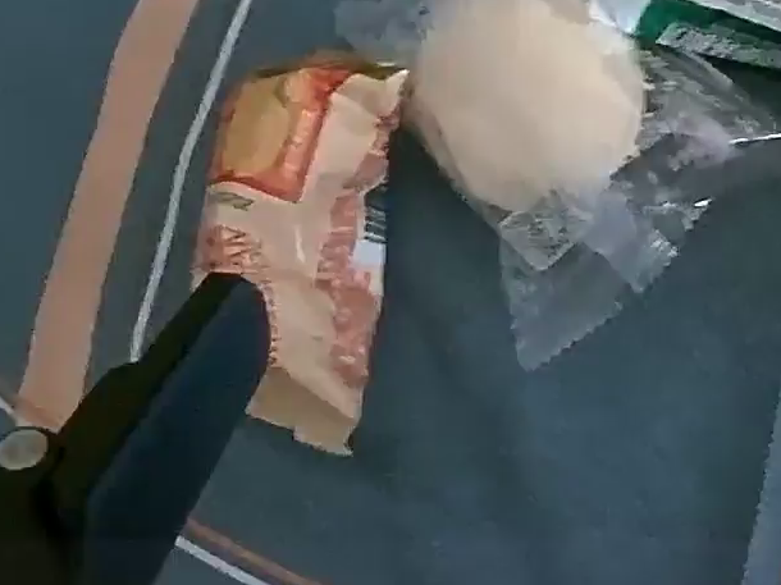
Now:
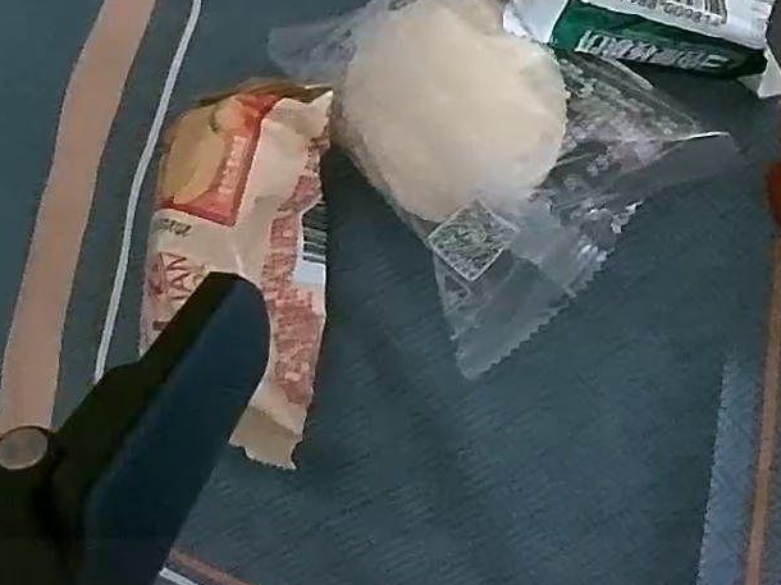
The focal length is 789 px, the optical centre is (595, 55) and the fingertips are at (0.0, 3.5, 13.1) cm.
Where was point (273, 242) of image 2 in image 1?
[334, 221]
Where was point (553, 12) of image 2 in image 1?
[641, 2]
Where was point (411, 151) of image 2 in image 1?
[485, 135]
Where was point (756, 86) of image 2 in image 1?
out of view
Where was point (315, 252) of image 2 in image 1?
[376, 233]
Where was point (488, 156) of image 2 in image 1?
[566, 145]
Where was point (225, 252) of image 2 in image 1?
[286, 229]
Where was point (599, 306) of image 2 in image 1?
[664, 302]
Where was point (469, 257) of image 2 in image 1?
[540, 247]
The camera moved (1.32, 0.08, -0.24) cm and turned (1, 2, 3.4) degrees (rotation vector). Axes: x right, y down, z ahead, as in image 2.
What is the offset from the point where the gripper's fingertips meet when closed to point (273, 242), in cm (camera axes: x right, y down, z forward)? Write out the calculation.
In image 1: (334, 221)
Lens distortion: too large to triangulate
Depth by eye ≈ 17.7 cm
Right of the camera ≈ -7.9 cm
Down from the camera ≈ 4.5 cm
Offset = (right, down, depth) − fingertips = (-7.9, 4.5, 17.7) − (0.0, 3.5, 13.1) = (-7.9, 1.0, 4.6) cm
Is that point where the fingertips would close? no
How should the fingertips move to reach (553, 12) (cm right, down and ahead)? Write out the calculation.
In image 1: (641, 2)
Lens distortion: small
Without the rotation = (641, 2) rotated by (-1, -2, -3.4) degrees = (611, 14)
Shift in x = 611 − 553 = 58 px
Pixels from centre = 611 − 595 = 16 px
Depth = (focal length × move right − pixels from centre × move ahead) ÷ shift = (789 × 1.32 − 16 × (-0.24)) ÷ 58 = (1041.48 − (-3.84)) ÷ 58 = 1045.32 ÷ 58 = 18.0 cm
Right of the camera = (x − centre x) × depth ÷ focal length = (553 − 595) × 18.0 ÷ 789 = -1.0 cm
Down from the camera = (y − centre y) × depth ÷ focal length = (12 − 55) × 18.0 ÷ 789 = -1.0 cm
Offset = (right, down, depth) − fingertips = (-1.0, -1.0, 18.0) − (0.0, 3.5, 13.1) = (-1.0, -4.5, 4.9) cm
Is that point where the fingertips would close? no
